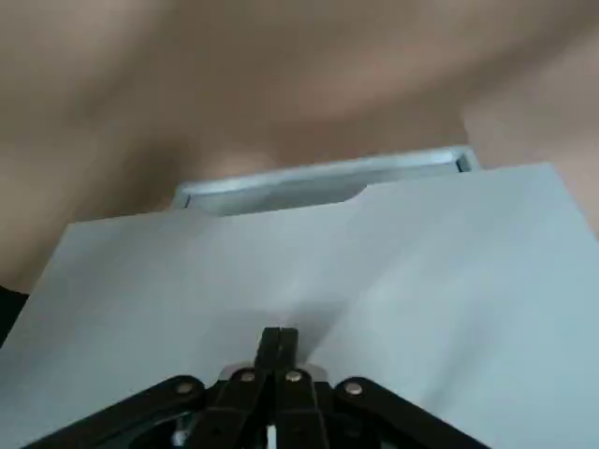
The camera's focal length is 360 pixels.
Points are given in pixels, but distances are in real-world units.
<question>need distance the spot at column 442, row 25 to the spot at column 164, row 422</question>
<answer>Around 13.4 inches.</answer>
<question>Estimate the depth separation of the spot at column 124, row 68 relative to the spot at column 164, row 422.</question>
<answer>Around 9.5 inches.</answer>
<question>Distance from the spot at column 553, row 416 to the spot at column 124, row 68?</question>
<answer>Around 15.5 inches.</answer>
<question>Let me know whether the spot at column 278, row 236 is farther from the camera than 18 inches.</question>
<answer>Nope.</answer>
